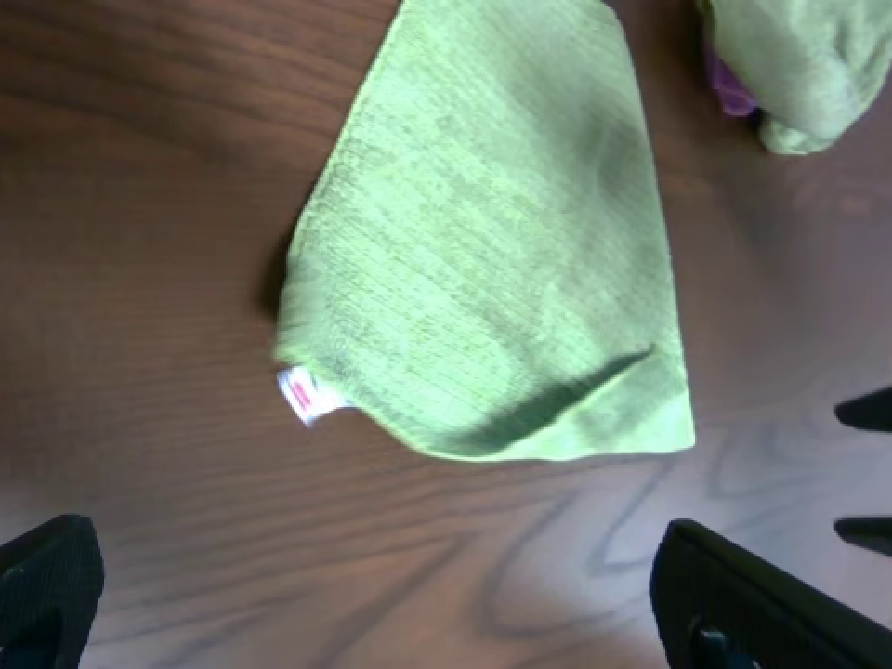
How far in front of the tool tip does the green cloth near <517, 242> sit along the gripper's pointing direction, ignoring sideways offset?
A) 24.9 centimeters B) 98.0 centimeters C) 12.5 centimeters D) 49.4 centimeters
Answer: A
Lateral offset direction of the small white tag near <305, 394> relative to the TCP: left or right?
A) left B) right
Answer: A
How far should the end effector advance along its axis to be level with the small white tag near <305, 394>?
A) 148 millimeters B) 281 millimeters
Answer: A
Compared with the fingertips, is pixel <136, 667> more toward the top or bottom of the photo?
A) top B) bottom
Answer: B
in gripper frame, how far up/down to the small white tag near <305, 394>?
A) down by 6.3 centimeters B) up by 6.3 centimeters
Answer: A
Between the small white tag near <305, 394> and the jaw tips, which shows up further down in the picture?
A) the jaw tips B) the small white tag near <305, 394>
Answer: A
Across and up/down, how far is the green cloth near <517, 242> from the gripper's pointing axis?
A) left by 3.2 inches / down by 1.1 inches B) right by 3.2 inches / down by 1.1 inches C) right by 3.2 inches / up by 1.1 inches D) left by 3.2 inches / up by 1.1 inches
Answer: B
